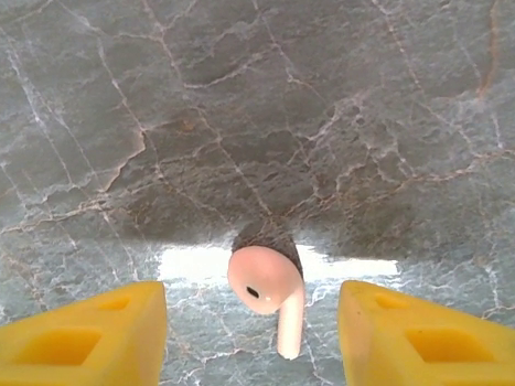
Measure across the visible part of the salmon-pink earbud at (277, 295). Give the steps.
True size ≈ 1.4 cm
Endpoints: (255, 312), (302, 278)
Size in pixels = √((302 − 255)² + (312 − 278)²) = 58 px
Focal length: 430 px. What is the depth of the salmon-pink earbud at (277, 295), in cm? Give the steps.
Depth = focal length × true size / size in pixels = 430 × 1.4 / 58 = 10.4 cm
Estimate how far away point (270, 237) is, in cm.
10.6
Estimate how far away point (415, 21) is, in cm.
9.0
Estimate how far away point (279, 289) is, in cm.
10.0
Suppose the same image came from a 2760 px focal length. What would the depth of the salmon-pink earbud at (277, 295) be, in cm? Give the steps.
Depth = focal length × true size / size in pixels = 2760 × 1.4 / 58 = 66.6 cm
